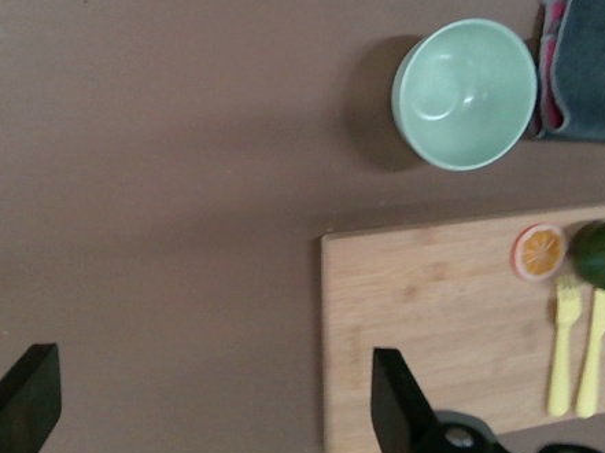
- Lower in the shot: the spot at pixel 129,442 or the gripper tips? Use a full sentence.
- The spot at pixel 129,442 is lower in the shot.
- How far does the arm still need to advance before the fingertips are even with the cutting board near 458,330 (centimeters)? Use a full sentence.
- Only counting the approach direction, the cutting board near 458,330 is forward of the fingertip plane by 33.4 cm.
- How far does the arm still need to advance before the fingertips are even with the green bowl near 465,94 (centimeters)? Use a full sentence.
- Only counting the approach direction, the green bowl near 465,94 is forward of the fingertip plane by 30.9 cm.
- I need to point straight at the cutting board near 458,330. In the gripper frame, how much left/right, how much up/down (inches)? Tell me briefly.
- Move 8.3 in to the right and 5.5 in down.
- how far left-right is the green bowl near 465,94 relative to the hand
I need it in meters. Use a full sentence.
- Measured sideways from the fingers, the position of the green bowl near 465,94 is 0.197 m to the right.
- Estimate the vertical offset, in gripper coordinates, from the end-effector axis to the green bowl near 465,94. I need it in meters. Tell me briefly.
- You'd move 0.088 m up.
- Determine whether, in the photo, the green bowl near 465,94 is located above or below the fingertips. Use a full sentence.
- In the photo, the green bowl near 465,94 is above the fingertips.
